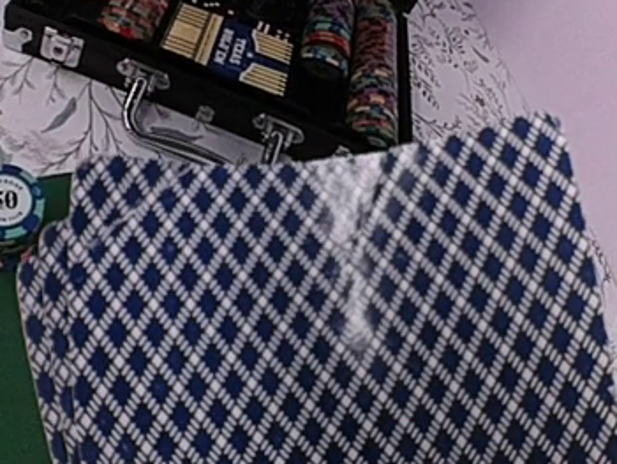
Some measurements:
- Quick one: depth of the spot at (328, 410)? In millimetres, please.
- 60 mm or so.
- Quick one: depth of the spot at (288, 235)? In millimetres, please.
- 68 mm or so.
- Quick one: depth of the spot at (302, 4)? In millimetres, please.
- 496 mm or so.
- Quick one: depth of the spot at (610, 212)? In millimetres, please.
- 541 mm or so.
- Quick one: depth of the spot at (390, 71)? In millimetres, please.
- 453 mm or so.
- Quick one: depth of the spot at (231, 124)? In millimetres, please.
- 393 mm or so.
